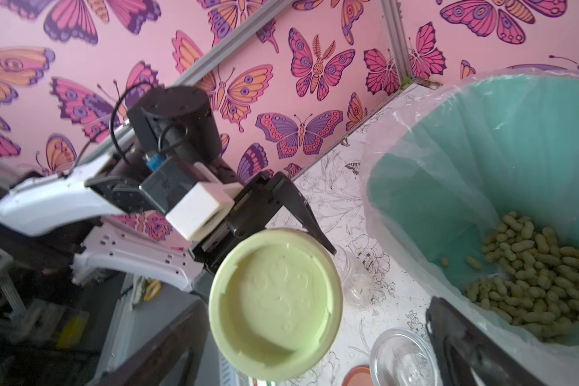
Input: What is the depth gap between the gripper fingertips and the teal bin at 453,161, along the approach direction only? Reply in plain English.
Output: The along-axis distance from the fingertips to the teal bin at 453,161 works out to 8.3 in.
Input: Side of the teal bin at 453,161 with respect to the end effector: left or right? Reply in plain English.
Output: Compared with the jaws, the teal bin at 453,161 is off to the right.
